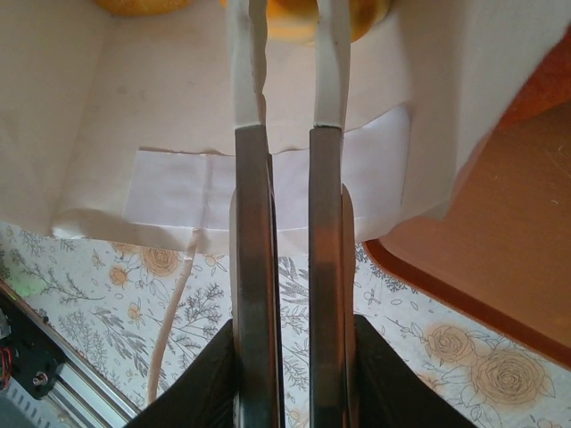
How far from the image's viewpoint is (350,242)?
79 mm

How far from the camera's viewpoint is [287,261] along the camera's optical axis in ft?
0.871

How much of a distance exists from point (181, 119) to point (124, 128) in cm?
3.1

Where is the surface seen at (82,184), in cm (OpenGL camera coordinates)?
(-10.2, 1.7, -17.3)

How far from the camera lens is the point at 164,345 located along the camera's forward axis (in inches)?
12.47

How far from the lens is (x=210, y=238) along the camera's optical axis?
0.565 ft

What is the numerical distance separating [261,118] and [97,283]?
0.324 meters

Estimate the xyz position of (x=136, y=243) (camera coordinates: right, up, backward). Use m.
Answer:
(-0.073, -0.013, -0.169)

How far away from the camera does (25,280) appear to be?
369 millimetres

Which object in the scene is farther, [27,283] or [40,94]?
[27,283]

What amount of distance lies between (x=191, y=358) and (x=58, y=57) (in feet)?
0.832

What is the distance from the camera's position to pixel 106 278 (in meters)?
0.331

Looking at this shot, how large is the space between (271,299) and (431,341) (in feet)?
0.688

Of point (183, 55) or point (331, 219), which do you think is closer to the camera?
point (331, 219)

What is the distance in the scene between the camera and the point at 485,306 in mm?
222

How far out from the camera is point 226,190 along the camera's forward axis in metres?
0.177

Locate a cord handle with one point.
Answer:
(173,312)

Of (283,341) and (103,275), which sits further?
(103,275)
